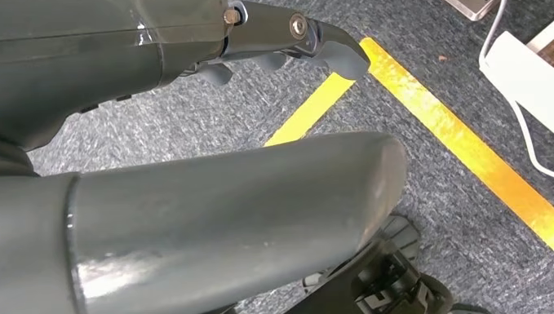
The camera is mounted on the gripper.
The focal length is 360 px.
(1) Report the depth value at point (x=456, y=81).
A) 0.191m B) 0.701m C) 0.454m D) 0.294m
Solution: B) 0.701m
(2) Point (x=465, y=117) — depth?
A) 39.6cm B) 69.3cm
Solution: B) 69.3cm
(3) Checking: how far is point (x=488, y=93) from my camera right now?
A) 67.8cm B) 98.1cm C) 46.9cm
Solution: A) 67.8cm
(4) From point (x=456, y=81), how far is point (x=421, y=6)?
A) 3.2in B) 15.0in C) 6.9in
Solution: C) 6.9in
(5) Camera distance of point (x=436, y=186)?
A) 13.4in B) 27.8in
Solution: B) 27.8in
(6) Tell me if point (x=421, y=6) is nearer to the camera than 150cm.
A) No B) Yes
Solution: B) Yes
